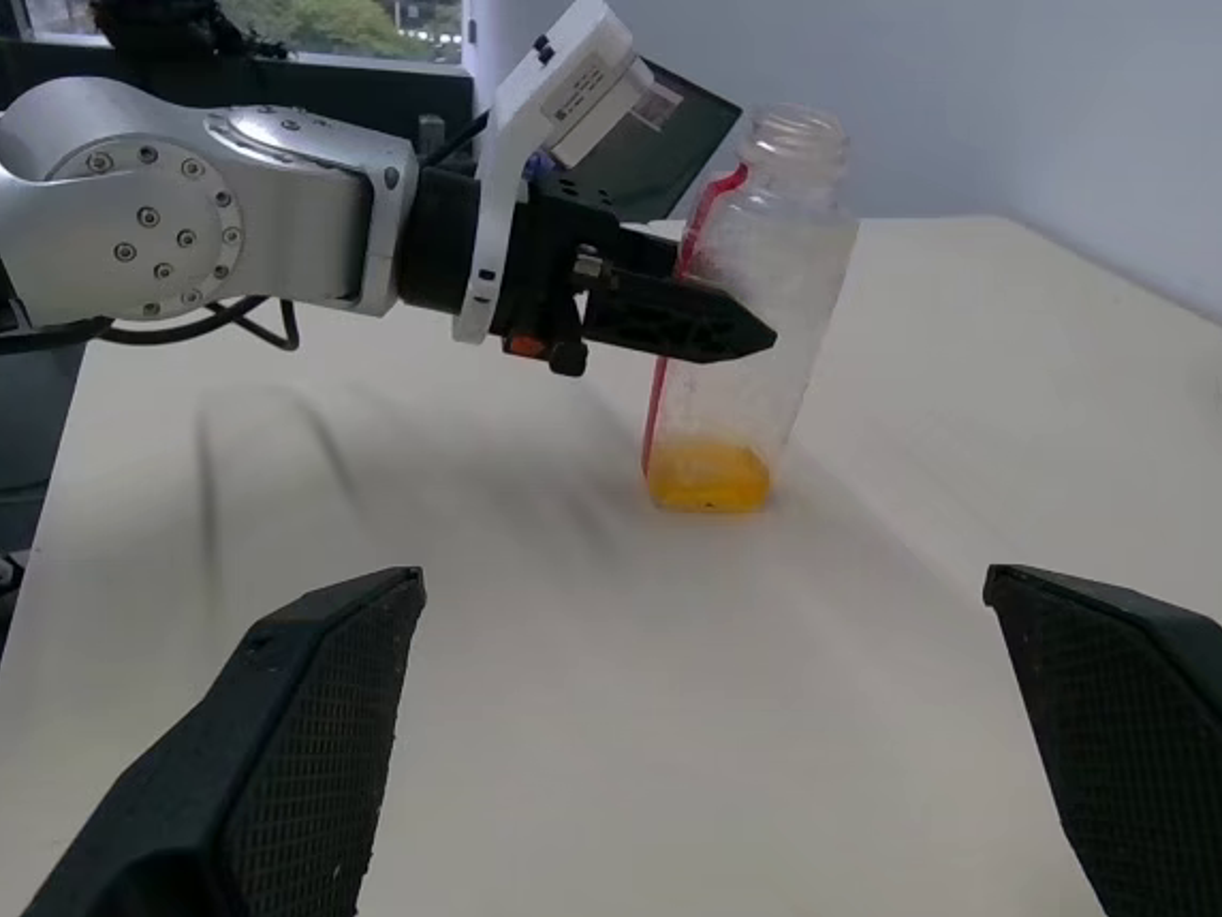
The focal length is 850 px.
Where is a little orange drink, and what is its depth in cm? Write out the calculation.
Pixel: (708, 477)
Edges: (701, 512), (802, 107)
Apparent span = sqrt((802 - 701)**2 + (512 - 107)**2) = 417 px
Physical span ~ 16.5 cm
Depth = focal length * physical span / apparent span = 850 * 16.5 / 417 = 33.6 cm
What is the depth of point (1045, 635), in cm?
9.2
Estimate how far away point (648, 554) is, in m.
0.340
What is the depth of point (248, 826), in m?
0.060
